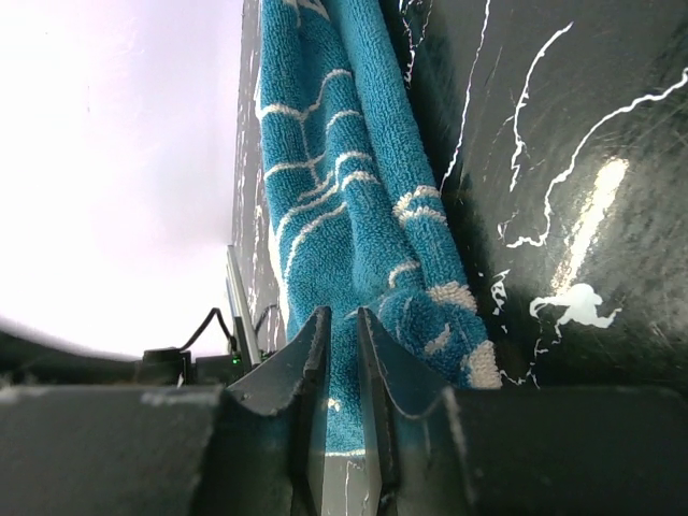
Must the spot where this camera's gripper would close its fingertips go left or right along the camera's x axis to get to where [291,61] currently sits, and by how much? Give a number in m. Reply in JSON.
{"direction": "left", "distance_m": 0.022}

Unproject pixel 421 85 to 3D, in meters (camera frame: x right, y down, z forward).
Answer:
(0.027, -0.066, 0.156)

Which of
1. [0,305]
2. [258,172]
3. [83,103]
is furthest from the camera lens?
[0,305]

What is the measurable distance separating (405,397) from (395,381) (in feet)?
0.035

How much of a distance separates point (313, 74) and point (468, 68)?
0.074 meters

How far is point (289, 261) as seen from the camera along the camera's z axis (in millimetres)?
170

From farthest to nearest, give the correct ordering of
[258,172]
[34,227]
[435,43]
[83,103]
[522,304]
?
[34,227]
[83,103]
[258,172]
[435,43]
[522,304]

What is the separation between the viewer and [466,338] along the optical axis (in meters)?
0.121

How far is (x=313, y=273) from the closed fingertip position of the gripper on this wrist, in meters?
0.025

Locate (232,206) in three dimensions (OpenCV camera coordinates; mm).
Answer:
(-199, -96, 726)

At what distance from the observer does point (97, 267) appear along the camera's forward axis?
2.467 ft

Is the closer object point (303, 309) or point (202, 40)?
point (303, 309)

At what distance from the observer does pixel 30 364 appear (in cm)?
24.8

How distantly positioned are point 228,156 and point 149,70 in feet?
0.559

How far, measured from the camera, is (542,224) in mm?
104

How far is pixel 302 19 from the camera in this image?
181 mm

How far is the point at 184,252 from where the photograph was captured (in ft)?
2.593

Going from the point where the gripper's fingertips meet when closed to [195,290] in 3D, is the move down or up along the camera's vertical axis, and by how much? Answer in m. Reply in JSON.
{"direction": "down", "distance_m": 0.037}

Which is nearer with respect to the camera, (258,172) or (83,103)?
(258,172)

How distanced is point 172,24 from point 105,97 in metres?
0.149

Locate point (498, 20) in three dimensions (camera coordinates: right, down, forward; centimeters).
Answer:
(4.2, -6.8, 11.8)

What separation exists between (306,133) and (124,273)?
722mm

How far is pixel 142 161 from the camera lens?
0.689 meters

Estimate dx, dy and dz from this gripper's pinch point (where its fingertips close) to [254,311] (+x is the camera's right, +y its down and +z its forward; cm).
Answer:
(-11.4, 4.0, 37.0)

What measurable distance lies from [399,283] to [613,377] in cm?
6.3

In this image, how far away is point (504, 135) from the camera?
0.381 ft

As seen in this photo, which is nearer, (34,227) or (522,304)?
(522,304)
